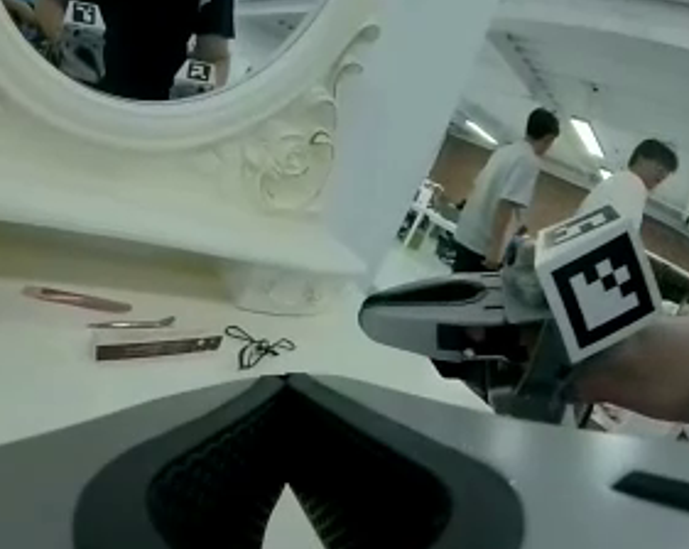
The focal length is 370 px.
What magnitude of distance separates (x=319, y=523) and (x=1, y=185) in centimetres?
36.8

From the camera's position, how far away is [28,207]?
0.242 m

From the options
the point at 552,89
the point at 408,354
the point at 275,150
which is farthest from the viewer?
the point at 552,89

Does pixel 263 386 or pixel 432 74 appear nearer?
pixel 263 386

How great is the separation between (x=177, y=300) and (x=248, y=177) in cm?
19.5

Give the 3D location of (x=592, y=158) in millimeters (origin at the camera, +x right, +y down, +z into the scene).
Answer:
(2937, -1233, 3931)

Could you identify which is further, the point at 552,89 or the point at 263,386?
the point at 552,89

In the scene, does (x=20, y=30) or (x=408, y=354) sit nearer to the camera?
(x=20, y=30)

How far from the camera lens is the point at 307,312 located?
521mm

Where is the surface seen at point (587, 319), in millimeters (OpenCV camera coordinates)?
(140, 30, 206)

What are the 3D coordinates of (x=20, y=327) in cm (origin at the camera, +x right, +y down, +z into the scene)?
(-27.1, 5.8, 24.8)

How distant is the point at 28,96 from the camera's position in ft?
0.836

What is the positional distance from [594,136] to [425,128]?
407.7 centimetres

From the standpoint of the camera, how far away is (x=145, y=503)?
55mm

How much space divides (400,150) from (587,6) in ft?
8.276

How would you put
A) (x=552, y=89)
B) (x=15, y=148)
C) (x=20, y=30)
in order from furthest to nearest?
(x=552, y=89) → (x=15, y=148) → (x=20, y=30)

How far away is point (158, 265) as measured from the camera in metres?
0.444

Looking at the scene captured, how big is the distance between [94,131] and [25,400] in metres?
0.277

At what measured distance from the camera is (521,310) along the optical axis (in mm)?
231

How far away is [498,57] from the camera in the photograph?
3.324m

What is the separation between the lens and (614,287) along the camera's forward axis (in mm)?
199

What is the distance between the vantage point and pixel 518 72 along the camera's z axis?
132.98 inches

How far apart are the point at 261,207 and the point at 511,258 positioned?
0.359 m
